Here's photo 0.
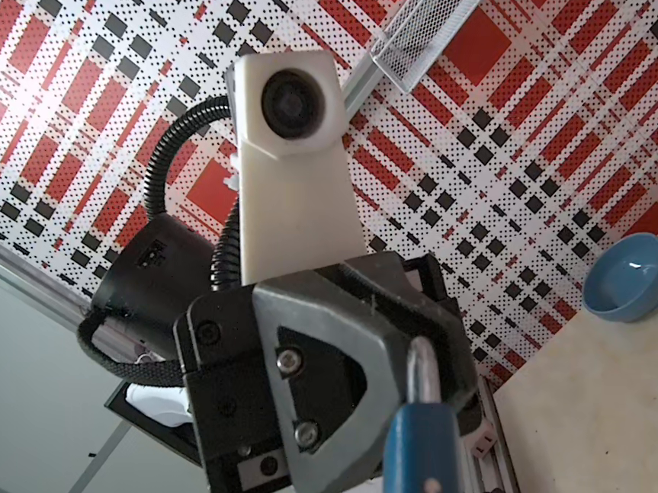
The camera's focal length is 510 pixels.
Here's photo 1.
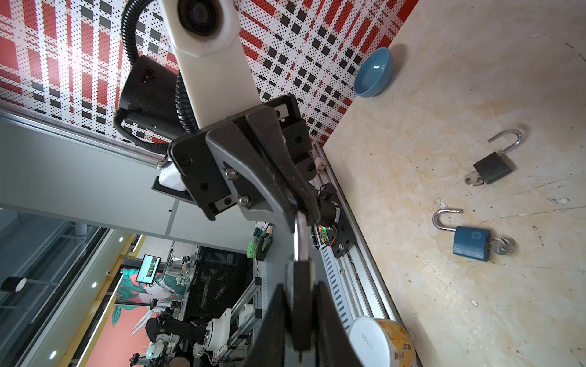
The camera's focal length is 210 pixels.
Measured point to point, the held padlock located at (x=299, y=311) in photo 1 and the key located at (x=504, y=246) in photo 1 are 30.0 centimetres apart.
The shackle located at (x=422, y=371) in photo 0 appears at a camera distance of 10.0 centimetres.
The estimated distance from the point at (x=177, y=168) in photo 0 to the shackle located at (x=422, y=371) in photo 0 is 68.8 centimetres.
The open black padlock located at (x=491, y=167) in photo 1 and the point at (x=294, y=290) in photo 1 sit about 33.0 centimetres from each other.
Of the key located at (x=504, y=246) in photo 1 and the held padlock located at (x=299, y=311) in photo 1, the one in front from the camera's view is the held padlock.
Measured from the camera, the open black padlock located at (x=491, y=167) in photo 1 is 27.2 centimetres away.
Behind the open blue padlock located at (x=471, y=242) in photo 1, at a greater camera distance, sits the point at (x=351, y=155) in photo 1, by 29.7 centimetres.
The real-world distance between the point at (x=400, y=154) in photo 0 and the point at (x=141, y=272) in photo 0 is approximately 50.4 centimetres.
